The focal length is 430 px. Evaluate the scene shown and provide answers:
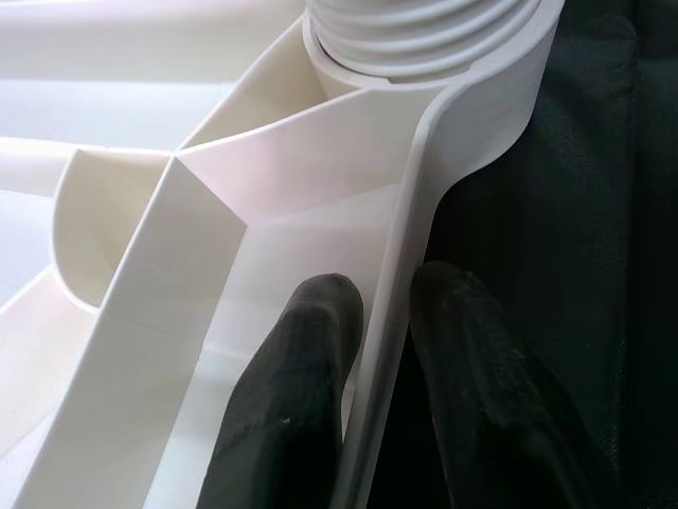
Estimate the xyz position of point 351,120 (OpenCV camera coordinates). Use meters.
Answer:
(0.002, -0.036, 0.117)

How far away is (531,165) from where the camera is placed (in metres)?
0.14

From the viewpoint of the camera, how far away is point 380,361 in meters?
0.08

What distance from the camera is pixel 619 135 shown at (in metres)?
0.14

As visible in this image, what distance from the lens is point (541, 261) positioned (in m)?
0.13

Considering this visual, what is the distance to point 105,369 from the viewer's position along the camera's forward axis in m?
0.11

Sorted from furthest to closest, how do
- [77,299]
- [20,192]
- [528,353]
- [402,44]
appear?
[20,192] > [77,299] > [402,44] > [528,353]

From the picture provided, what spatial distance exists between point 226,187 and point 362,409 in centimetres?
9.3

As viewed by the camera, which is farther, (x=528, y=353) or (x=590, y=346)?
(x=590, y=346)

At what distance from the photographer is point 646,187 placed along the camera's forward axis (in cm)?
12.7

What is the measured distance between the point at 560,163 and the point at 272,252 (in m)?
0.10

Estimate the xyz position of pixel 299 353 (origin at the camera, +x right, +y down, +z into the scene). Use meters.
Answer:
(-0.007, 0.015, 0.065)

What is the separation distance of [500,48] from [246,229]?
100 mm

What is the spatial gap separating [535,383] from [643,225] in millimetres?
92

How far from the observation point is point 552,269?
127 mm

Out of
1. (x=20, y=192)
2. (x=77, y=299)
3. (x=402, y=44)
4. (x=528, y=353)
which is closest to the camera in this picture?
(x=528, y=353)

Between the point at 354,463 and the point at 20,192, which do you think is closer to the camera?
the point at 354,463

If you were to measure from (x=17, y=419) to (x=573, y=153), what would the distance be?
0.700ft

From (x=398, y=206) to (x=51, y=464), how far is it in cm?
10.2

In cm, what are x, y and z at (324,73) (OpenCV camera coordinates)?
(-0.5, -5.1, 12.2)

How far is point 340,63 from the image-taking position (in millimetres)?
117

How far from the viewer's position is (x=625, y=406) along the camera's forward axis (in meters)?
0.11

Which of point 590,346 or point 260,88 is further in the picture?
point 260,88
